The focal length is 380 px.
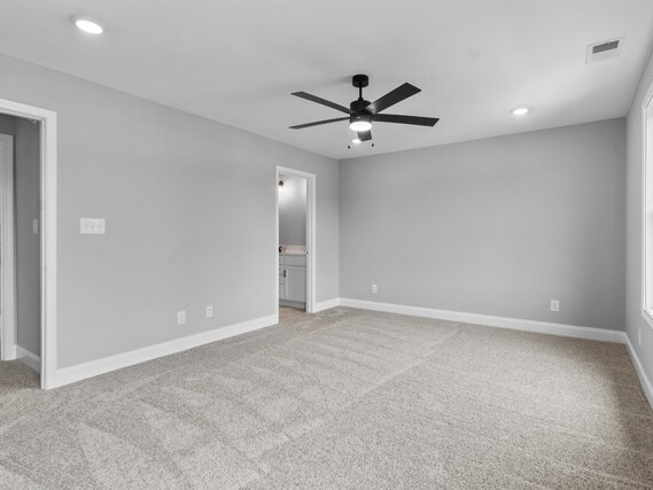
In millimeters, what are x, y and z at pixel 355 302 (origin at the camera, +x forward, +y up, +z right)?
(6046, -921, 468)

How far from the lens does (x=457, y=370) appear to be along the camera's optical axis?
3.24 meters

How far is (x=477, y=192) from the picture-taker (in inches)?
192

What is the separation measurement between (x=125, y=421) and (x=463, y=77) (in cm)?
347

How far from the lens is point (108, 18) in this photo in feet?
7.52

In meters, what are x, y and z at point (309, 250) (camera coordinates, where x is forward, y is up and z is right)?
(5.70, -0.09, -0.25)

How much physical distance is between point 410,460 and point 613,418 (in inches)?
57.0

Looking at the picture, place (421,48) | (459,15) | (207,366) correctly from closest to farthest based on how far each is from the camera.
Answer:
(459,15), (421,48), (207,366)

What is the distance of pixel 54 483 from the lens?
71.6 inches

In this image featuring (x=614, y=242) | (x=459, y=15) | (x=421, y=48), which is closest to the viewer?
(x=459, y=15)

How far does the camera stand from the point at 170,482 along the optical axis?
1806 millimetres

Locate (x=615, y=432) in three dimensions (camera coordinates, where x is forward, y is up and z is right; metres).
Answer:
(2.17, -1.11, 1.71)

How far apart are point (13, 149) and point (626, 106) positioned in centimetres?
590

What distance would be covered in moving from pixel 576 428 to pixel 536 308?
2.50 meters

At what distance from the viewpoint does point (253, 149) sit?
15.3ft

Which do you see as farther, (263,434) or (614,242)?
(614,242)

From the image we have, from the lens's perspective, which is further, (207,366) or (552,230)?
(552,230)

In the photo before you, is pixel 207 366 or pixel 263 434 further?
pixel 207 366

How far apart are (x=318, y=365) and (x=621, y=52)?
3322mm

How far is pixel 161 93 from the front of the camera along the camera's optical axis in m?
3.44

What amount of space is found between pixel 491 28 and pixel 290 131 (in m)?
2.65

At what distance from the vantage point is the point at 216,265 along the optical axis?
4.22 metres

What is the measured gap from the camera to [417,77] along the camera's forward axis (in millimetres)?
3024
